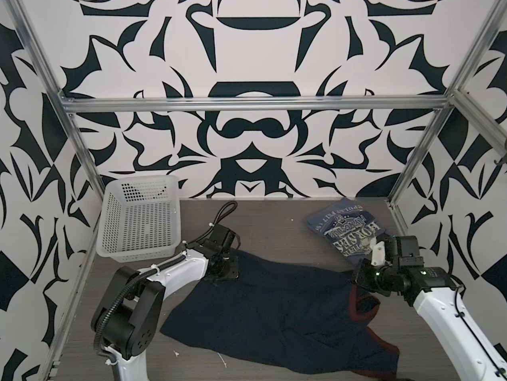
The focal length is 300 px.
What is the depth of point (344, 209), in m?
1.15
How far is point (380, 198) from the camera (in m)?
1.27
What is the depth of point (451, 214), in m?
0.94
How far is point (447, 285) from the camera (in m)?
0.54
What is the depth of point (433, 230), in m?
1.02
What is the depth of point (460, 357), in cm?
46.1
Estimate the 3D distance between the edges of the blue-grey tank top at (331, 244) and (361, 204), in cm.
22.2
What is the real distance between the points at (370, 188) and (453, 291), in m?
0.78
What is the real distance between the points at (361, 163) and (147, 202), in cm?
84.2
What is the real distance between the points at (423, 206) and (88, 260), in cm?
122.9
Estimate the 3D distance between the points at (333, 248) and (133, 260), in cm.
68.1
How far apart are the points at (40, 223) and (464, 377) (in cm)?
103.3
